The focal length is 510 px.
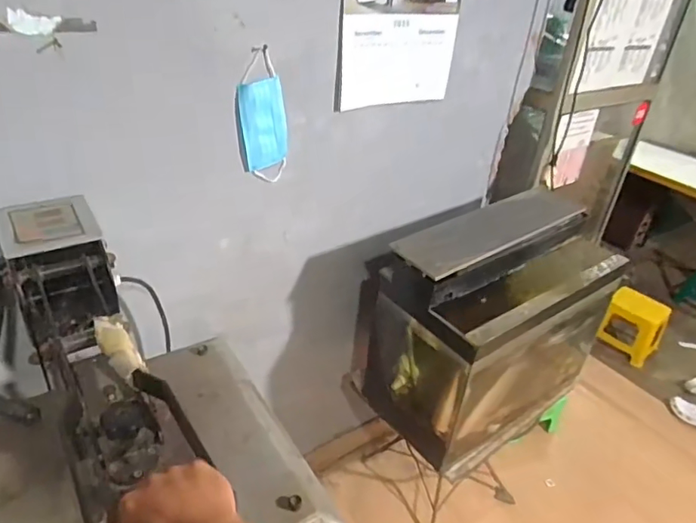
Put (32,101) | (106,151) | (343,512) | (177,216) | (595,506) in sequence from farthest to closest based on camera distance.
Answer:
(595,506), (343,512), (177,216), (106,151), (32,101)

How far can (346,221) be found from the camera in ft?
4.32

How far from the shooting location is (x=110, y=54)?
81.1 centimetres

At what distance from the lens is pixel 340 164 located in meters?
1.21

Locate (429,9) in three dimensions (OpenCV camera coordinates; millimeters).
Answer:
(175, -543, 1107)

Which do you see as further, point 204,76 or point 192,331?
point 192,331

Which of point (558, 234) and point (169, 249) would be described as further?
point (558, 234)

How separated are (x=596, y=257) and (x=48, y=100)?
4.599ft

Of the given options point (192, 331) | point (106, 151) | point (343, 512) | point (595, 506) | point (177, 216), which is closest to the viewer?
point (106, 151)

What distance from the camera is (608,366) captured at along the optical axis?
250.1cm

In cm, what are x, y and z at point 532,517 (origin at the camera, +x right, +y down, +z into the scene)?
(64.0, 88.6, 178.0)

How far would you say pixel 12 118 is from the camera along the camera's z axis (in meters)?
0.77

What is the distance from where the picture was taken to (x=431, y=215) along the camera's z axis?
1.63 m

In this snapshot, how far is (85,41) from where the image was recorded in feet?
2.57

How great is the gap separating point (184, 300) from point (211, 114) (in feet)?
1.27

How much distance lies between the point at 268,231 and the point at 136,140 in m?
0.36

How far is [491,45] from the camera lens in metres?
1.32

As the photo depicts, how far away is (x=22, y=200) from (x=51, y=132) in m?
0.12

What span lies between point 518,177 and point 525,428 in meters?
0.76

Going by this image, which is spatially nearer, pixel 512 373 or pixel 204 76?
pixel 204 76

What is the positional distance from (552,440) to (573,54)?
58.26 inches

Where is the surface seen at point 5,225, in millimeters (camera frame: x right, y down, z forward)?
(-513, -54, 769)

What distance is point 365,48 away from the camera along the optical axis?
3.529 feet
